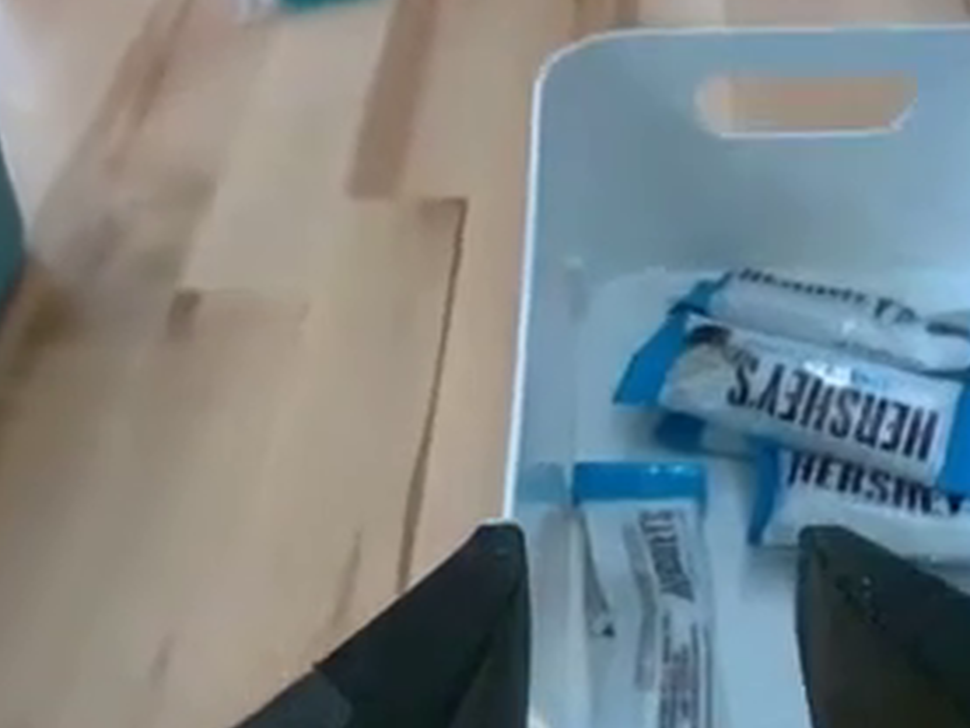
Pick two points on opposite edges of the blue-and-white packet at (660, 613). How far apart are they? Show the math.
Actual size ≈ 2.7 cm
Endpoints: (590, 619), (712, 609)
Size in pixels = √((712 − 590)² + (619 − 609)²) = 122 px
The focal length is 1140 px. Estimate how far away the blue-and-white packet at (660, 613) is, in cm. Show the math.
Distance from the camera = focal length × actual size / size in pixels = 1140 × 2.7 / 122 = 25.2 cm
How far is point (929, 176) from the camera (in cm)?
31.2
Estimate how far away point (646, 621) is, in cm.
24.9
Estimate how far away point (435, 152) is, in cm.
39.0
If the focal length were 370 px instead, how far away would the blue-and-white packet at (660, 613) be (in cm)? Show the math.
Distance from the camera = focal length × actual size / size in pixels = 370 × 2.7 / 122 = 8.2 cm
